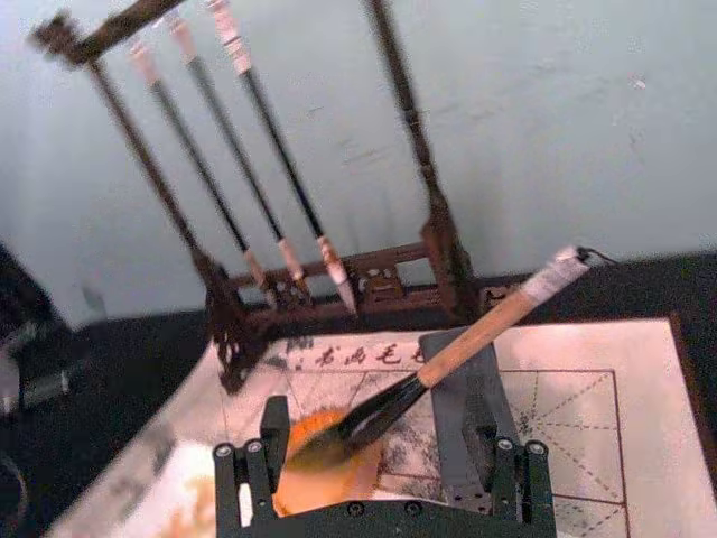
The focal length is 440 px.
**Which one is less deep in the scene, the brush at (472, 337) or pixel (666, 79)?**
the brush at (472, 337)

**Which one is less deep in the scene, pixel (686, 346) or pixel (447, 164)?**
pixel (686, 346)

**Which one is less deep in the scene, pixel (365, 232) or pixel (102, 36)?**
pixel (102, 36)

